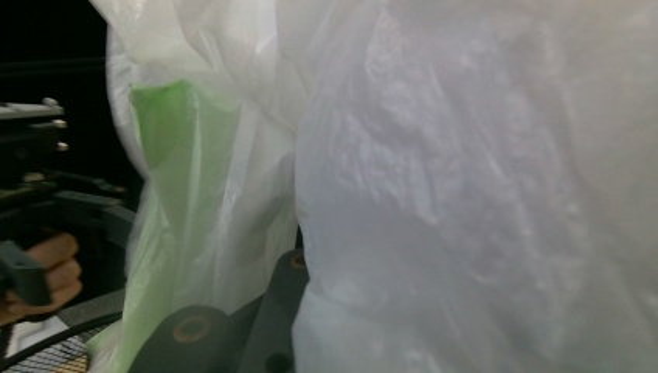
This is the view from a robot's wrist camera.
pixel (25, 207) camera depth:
22.1 centimeters
